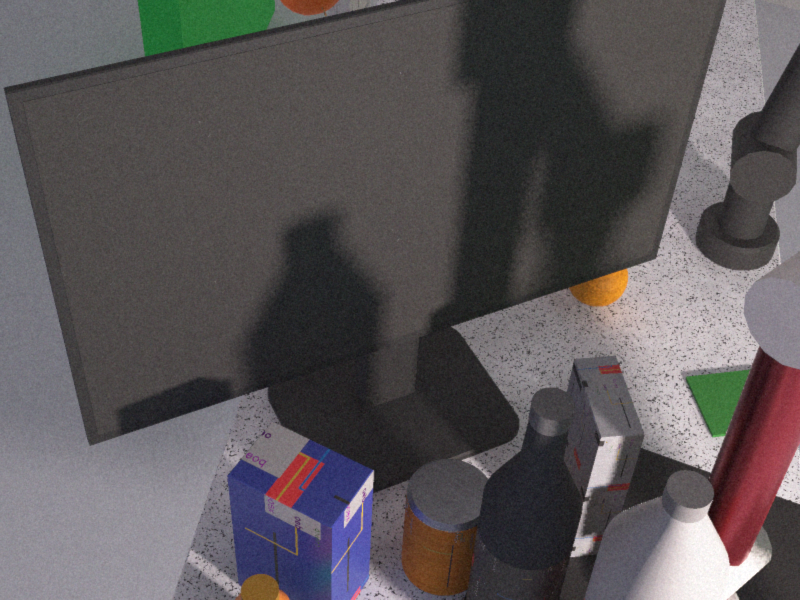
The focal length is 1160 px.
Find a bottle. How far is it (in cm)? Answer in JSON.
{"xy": [529, 512], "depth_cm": 84.8}
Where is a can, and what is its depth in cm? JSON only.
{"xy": [441, 525], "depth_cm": 95.6}
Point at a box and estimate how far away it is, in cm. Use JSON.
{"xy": [600, 445], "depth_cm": 94.8}
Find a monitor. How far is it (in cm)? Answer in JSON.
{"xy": [352, 208], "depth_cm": 95.4}
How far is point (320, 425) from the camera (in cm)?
115.0
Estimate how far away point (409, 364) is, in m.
1.150
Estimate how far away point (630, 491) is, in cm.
112.2
